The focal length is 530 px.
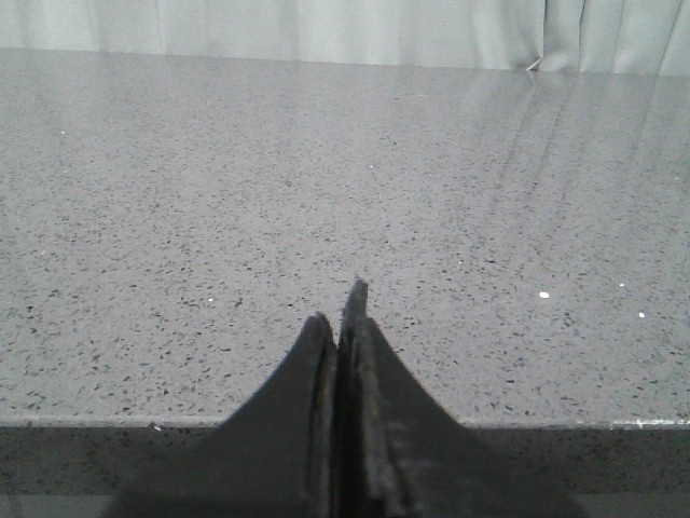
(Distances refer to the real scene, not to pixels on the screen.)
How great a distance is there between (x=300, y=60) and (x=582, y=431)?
65.6 centimetres

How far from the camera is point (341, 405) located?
0.106 meters

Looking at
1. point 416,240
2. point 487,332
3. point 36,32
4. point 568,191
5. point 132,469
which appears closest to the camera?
point 132,469

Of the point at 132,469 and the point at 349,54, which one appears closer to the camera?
the point at 132,469

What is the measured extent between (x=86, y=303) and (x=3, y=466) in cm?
7.3

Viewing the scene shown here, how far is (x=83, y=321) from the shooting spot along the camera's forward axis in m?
0.228

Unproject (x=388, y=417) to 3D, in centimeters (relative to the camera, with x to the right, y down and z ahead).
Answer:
(0.6, 2.6, 7.6)

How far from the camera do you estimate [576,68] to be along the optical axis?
76.3 centimetres

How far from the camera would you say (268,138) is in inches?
17.68

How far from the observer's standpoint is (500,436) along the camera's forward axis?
18.9 centimetres

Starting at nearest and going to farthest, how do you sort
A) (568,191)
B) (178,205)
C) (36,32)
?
(178,205) → (568,191) → (36,32)

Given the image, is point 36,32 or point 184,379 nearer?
point 184,379

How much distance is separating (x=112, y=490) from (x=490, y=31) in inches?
28.38

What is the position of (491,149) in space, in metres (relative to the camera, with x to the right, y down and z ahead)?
(0.123, -0.073, 0.450)

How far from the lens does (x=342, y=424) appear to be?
0.330 ft

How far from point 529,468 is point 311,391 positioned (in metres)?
0.145

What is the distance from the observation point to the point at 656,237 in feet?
1.050

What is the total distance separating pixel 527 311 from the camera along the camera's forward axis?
248 millimetres

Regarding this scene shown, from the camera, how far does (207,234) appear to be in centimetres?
29.9

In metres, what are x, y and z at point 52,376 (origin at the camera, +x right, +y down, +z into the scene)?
(-0.110, 0.053, 0.199)

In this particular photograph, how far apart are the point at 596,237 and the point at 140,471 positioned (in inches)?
10.57

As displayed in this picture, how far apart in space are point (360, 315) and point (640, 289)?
20.9cm

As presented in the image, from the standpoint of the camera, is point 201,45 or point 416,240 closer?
point 416,240
